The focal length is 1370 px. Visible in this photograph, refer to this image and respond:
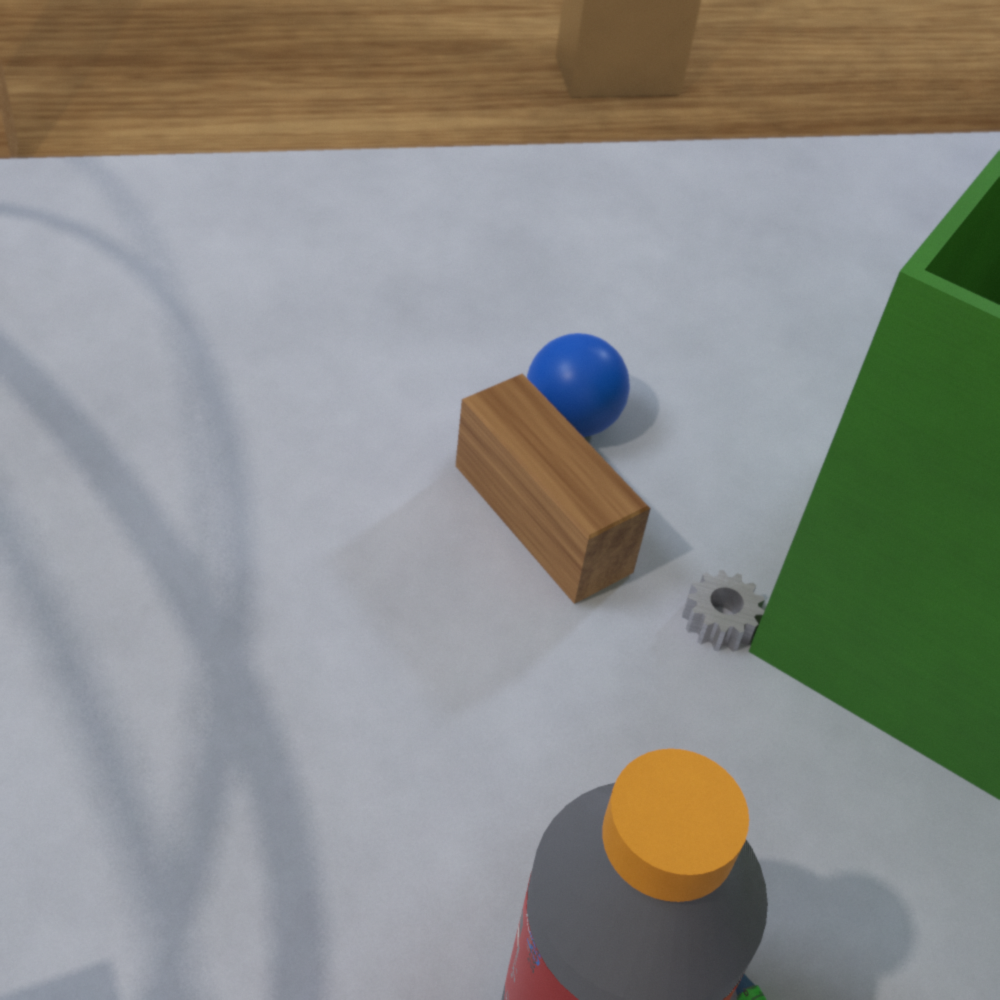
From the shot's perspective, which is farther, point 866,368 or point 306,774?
point 306,774

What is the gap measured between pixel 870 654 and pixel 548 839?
0.160m

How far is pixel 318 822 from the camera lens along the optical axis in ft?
1.374

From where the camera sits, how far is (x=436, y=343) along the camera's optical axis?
56.3 centimetres

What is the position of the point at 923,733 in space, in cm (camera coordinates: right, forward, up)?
(13.8, 44.7, -7.6)

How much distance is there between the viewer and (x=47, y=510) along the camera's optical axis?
48.8 centimetres

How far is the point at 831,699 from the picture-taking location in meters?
0.464

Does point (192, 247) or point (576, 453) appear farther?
point (192, 247)

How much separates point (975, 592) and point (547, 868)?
0.527ft

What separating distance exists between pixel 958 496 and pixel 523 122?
1.480m

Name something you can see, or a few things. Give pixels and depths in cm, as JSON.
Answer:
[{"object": "ball", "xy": [582, 380], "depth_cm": 50.6}, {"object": "gear", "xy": [717, 621], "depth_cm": 46.8}]

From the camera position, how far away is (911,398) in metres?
0.369

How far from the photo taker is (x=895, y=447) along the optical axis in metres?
0.382

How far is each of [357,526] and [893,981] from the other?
23.3cm

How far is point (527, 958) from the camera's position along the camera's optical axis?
1.095 ft

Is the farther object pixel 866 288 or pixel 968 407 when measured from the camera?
pixel 866 288

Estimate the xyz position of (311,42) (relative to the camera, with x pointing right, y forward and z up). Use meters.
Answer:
(-0.255, 1.852, 0.619)

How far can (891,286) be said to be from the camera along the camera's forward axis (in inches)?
24.16
